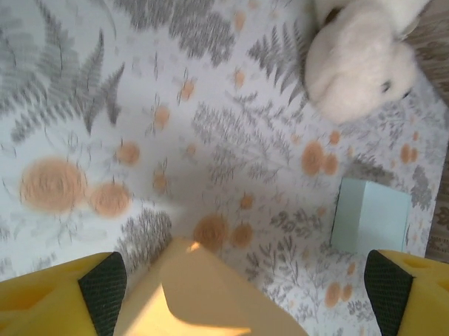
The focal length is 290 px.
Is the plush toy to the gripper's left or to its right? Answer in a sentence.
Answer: Pretty sure it's right.
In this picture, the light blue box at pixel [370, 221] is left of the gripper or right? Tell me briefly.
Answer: Looks like right.
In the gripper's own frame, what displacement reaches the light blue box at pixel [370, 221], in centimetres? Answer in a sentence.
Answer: You'd move 18.5cm right, 18.6cm down and 25.9cm forward.
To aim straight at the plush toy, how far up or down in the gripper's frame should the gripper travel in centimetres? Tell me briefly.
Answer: Looks like 3.2cm up.
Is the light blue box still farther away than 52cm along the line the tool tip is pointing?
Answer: No
